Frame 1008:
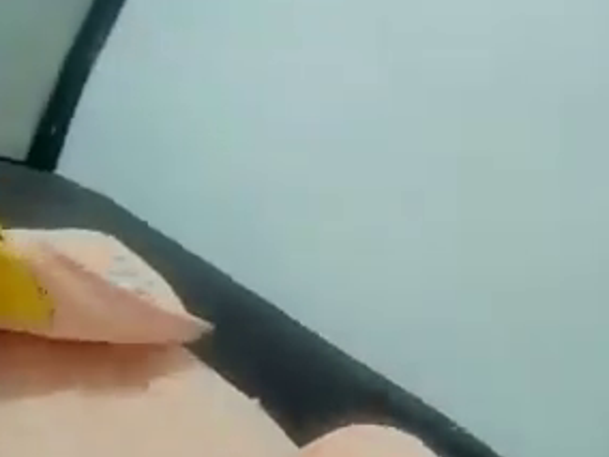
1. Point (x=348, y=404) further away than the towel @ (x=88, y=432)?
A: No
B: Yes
B: Yes
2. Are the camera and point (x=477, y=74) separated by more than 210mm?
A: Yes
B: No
A: Yes
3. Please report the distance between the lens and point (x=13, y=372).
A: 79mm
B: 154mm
B: 154mm
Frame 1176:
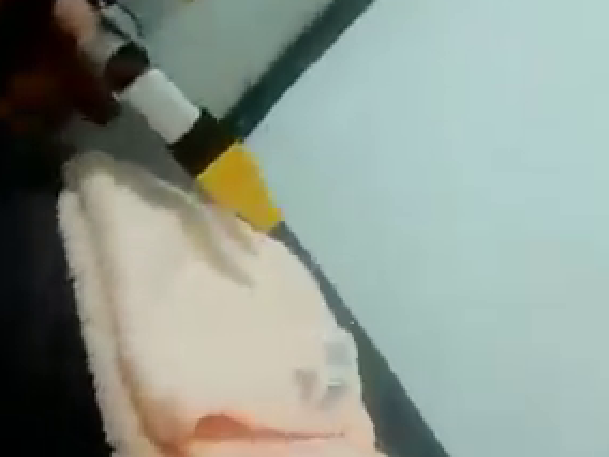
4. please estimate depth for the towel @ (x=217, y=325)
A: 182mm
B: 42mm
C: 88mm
A: 182mm
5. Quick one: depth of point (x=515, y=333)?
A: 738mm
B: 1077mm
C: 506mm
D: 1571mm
C: 506mm
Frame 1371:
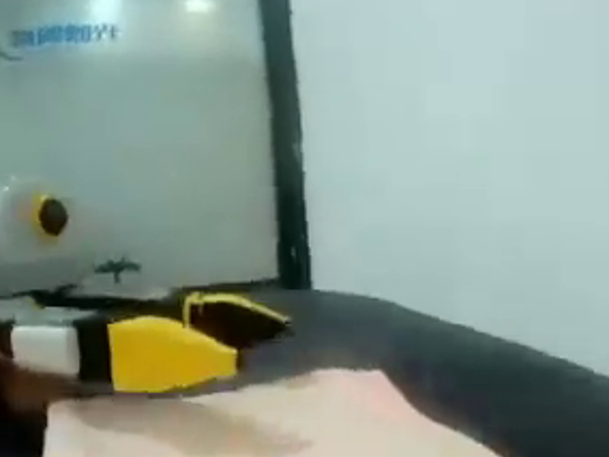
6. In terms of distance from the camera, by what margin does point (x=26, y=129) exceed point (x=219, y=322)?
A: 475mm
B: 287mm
A: 475mm
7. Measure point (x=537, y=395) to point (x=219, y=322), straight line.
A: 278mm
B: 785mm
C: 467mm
A: 278mm
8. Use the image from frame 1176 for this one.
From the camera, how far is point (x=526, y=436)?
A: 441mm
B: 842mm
A: 441mm
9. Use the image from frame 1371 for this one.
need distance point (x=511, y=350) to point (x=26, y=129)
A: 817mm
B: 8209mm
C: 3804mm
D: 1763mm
A: 817mm
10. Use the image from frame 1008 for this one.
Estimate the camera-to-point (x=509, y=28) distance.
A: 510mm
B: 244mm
A: 510mm
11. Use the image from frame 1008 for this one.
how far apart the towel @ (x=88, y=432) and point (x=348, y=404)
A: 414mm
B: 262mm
B: 262mm
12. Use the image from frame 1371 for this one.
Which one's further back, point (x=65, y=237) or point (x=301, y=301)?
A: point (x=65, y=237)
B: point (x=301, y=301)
B: point (x=301, y=301)
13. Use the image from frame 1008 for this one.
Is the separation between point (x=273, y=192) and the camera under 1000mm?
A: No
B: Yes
B: Yes
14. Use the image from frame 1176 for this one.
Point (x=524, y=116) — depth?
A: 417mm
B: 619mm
B: 619mm
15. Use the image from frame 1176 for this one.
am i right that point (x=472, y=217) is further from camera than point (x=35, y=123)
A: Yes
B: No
A: Yes
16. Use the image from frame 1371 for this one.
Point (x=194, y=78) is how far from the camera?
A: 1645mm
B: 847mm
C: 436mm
B: 847mm
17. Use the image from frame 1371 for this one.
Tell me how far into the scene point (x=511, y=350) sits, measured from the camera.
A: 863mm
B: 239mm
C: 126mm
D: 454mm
D: 454mm
